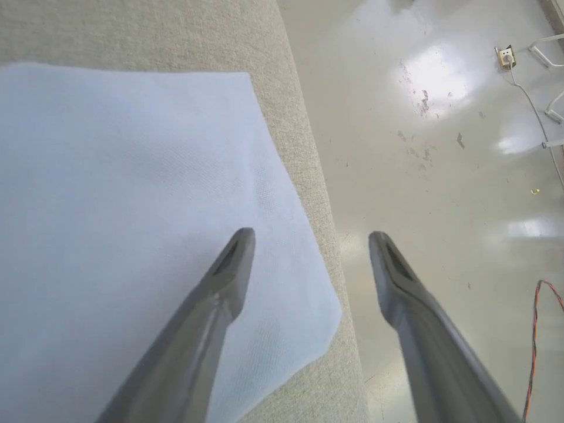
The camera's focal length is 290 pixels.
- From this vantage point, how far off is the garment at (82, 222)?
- 115mm
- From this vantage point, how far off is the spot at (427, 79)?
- 972mm
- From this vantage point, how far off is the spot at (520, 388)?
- 955mm
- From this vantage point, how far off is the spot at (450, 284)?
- 846mm
